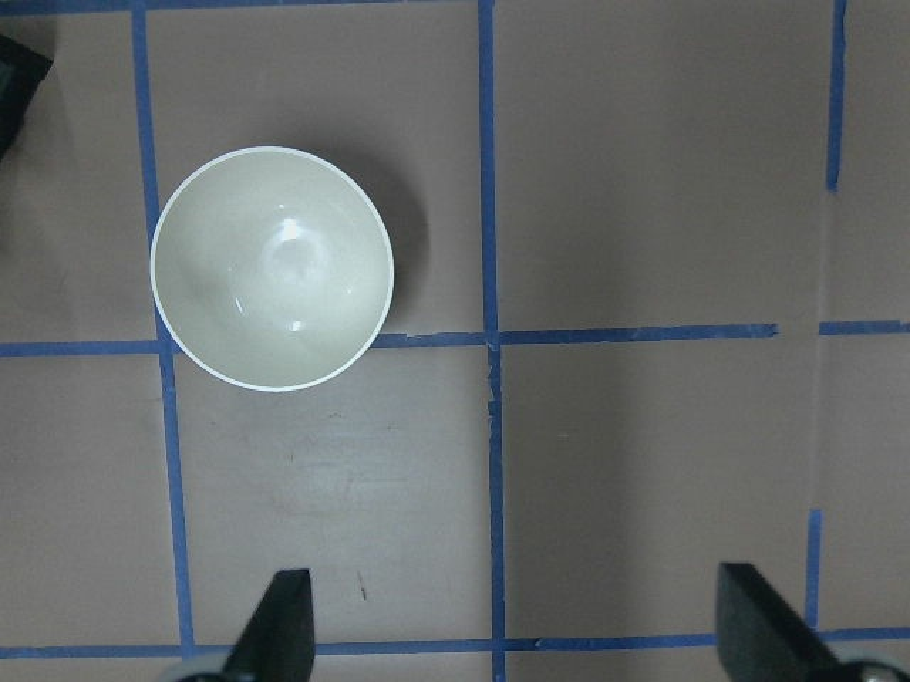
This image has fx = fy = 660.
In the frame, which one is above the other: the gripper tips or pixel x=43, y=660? The gripper tips.
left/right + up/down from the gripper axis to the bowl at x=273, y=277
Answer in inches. Left by 5.9 in, up by 2.7 in.
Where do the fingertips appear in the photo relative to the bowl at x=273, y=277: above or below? Below.
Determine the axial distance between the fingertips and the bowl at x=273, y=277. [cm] ~32.7 cm.
